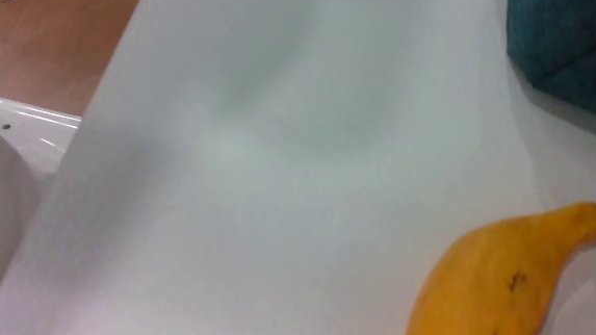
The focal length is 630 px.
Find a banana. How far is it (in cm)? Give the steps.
Location: (489, 319)
Edges: (434, 268), (542, 326)
Apparent span = sqrt((542 - 434)^2 + (326 - 268)^2) = 123 px
Real span: about 4.0 cm
Distance = focal length * real span / apparent span = 630 * 4.0 / 123 = 20.5 cm
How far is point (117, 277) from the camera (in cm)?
24.1
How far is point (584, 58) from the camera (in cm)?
22.7
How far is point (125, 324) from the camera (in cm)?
23.3
